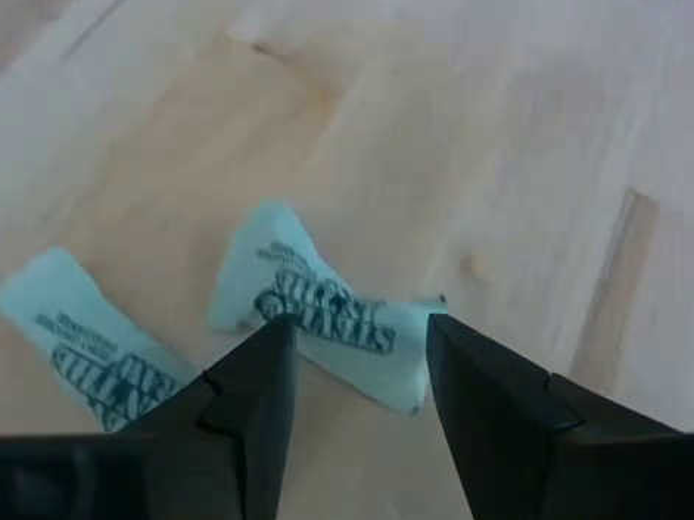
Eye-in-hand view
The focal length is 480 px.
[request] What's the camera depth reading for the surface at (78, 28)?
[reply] 14.1 cm.
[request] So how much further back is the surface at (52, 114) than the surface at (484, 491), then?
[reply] 5.0 cm.
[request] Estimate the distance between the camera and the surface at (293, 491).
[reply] 10.6 cm.
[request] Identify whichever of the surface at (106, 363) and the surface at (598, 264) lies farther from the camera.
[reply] The surface at (598, 264).
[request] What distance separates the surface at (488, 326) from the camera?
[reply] 12.5 cm.
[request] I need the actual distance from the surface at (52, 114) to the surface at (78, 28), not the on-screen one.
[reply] 3.1 cm.
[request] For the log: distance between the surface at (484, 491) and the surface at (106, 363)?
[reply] 7.8 cm.
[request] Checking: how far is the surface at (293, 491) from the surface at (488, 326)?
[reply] 6.2 cm.
